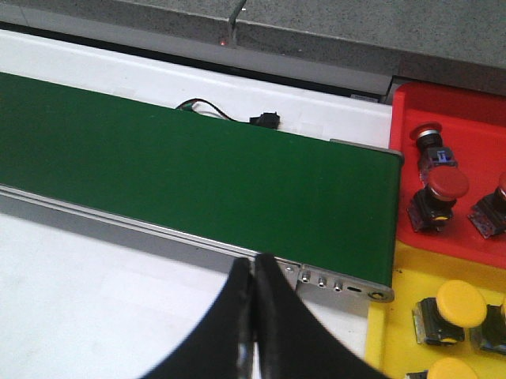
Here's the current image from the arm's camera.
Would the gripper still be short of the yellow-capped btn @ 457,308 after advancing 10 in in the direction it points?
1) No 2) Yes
1) No
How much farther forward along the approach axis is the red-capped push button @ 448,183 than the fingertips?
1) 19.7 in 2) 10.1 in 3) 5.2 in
2) 10.1 in
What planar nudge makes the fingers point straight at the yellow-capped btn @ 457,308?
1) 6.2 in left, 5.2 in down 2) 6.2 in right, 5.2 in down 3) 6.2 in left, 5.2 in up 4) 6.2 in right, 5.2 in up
2) 6.2 in right, 5.2 in down
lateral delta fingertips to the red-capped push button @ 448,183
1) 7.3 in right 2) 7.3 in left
1) 7.3 in right
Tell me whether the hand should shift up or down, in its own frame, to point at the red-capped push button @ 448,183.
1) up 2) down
2) down
